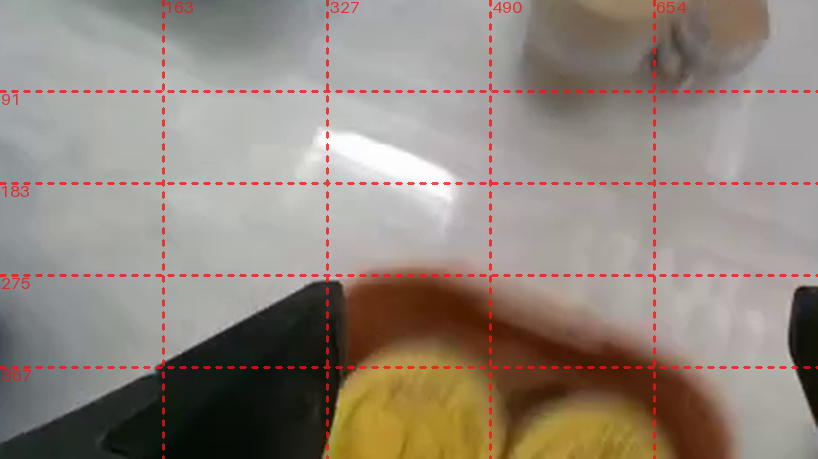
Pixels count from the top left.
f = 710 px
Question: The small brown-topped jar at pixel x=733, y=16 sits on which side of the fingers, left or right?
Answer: right

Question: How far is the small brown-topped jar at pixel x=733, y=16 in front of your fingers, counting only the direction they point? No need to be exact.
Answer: roughly 19 centimeters

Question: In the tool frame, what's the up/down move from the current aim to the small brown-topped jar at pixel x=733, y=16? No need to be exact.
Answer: 2 centimeters up

